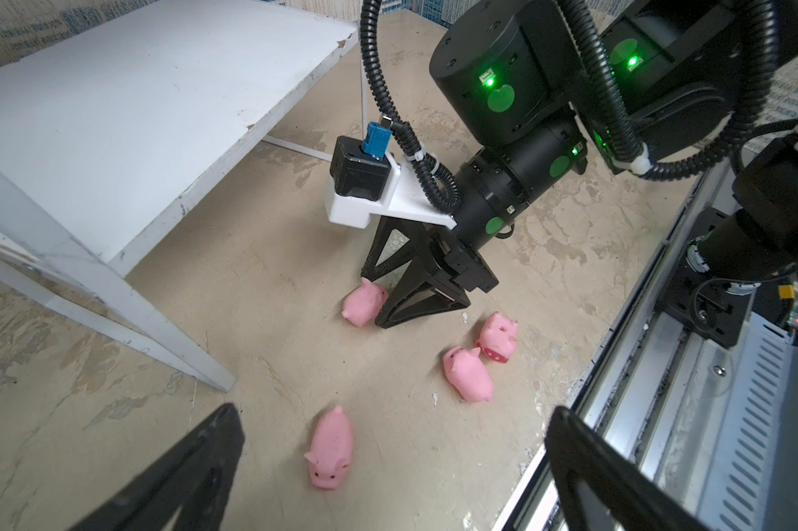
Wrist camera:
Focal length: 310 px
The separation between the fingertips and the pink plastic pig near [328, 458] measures 15.7 centimeters.
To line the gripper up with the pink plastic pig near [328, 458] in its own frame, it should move 4.7 centimeters to the left and 13.2 centimeters down.
